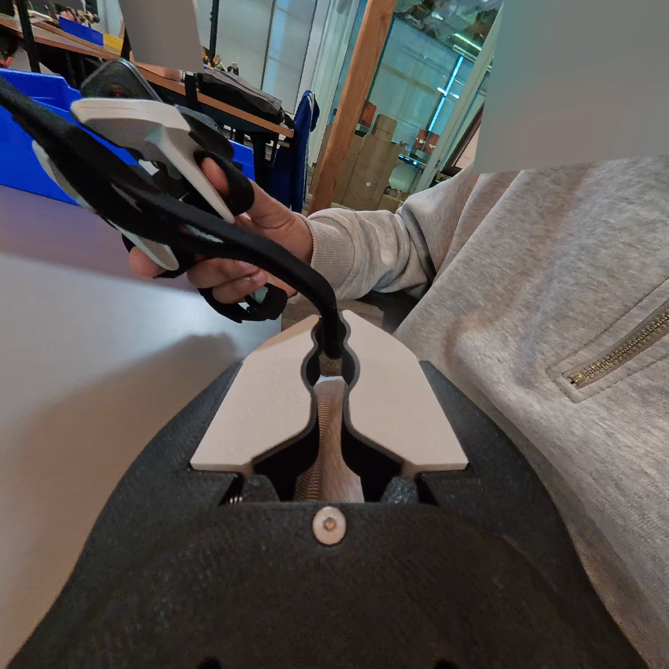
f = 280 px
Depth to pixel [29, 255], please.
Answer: about 26.0 centimetres
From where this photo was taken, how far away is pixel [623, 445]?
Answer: about 12.7 centimetres
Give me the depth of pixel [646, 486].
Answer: about 11.6 centimetres
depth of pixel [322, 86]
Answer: about 495.3 centimetres
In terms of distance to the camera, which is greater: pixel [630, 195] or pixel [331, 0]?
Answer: pixel [331, 0]
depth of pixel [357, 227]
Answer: about 29.6 centimetres
